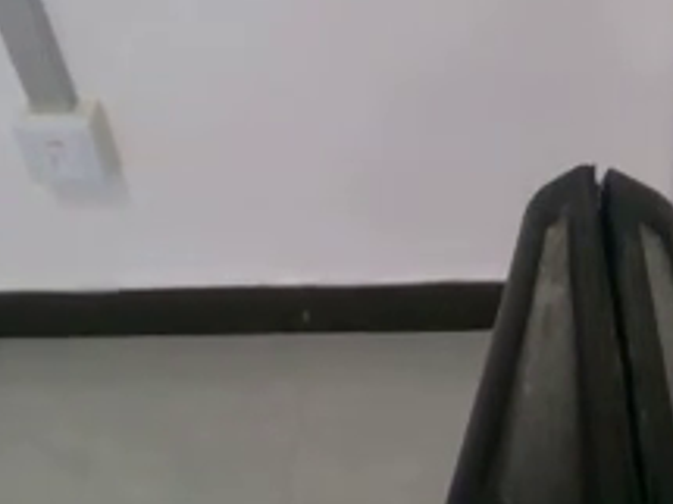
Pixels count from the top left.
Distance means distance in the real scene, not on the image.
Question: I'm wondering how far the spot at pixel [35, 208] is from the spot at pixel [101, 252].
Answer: 6.6cm.

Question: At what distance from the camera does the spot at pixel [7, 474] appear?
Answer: 93.4cm.

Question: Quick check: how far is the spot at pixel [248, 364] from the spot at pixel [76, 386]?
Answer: 15.4cm.

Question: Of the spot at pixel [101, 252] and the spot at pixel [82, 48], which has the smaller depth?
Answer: The spot at pixel [82, 48].

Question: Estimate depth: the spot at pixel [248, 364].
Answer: 97.4cm.

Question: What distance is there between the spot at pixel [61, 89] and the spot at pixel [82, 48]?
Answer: 3.8cm.

